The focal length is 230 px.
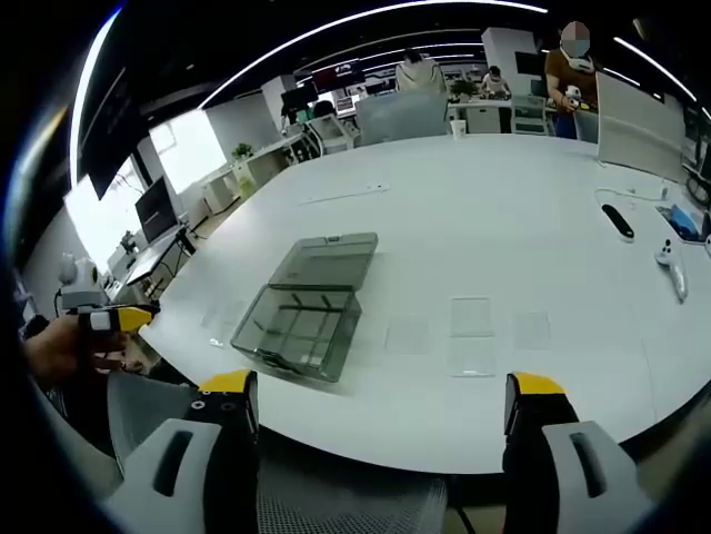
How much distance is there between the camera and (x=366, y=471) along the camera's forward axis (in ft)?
0.557

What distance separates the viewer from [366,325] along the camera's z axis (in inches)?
11.93

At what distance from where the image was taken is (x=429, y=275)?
338 mm

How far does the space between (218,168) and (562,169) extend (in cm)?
550.5

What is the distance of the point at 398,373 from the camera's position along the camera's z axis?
24.3cm

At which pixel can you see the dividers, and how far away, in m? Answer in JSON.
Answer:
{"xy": [471, 316], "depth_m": 0.269}

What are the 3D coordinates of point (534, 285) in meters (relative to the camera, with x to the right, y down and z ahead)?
(0.221, 0.020, 0.268)

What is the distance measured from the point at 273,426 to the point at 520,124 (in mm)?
3146

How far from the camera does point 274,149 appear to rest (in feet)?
10.844

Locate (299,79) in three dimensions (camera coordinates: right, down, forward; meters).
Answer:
(-1.950, -4.982, 4.343)

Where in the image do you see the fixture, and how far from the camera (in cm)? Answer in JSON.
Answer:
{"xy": [311, 306], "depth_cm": 34.5}

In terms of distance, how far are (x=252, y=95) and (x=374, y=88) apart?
316.8 cm

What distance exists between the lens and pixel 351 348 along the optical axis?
0.282 metres

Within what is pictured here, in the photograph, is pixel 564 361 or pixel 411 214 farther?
pixel 411 214

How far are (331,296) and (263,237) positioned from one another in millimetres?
391

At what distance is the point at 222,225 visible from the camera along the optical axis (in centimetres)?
84.3

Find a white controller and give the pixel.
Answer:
(671, 267)

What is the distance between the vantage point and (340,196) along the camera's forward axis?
649 mm

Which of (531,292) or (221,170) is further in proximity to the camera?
(221,170)

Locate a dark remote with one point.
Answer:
(619, 223)

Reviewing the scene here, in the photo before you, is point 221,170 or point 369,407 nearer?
point 369,407
